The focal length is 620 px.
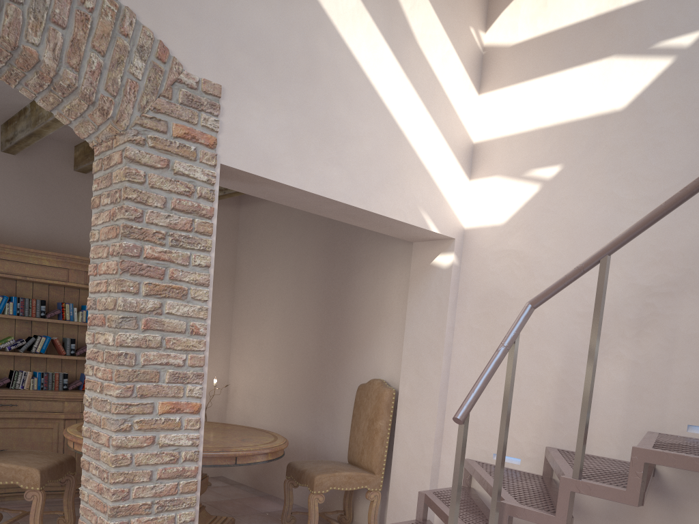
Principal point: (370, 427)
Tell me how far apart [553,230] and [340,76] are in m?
1.51

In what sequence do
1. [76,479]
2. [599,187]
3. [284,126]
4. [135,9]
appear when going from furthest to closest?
[76,479]
[599,187]
[284,126]
[135,9]

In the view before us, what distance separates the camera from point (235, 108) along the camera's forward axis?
2949 millimetres

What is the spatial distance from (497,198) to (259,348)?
9.37 feet

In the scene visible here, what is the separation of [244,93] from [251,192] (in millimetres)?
550

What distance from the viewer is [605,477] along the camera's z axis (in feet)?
9.34

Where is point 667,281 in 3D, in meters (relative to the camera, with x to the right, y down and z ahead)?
(1.57, -0.77, 3.28)

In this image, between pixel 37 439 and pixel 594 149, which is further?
pixel 37 439

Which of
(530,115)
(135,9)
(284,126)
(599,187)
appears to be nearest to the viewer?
(135,9)

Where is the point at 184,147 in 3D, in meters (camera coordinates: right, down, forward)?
(-0.84, -1.27, 2.79)

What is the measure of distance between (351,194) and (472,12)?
1.62 meters

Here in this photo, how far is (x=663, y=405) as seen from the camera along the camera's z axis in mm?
3304

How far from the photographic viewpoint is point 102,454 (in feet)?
9.37

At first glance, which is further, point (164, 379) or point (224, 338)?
point (224, 338)

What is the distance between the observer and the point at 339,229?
5.16 metres

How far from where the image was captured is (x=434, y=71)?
3821mm

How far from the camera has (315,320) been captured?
17.7 ft

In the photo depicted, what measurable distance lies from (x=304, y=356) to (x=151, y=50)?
3063 mm

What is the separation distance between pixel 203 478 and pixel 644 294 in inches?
123

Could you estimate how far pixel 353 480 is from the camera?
449 cm

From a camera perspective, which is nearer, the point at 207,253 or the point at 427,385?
the point at 207,253

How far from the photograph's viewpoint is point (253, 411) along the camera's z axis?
241 inches

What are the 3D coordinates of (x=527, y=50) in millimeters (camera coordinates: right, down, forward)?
(981, -2359, 3869)
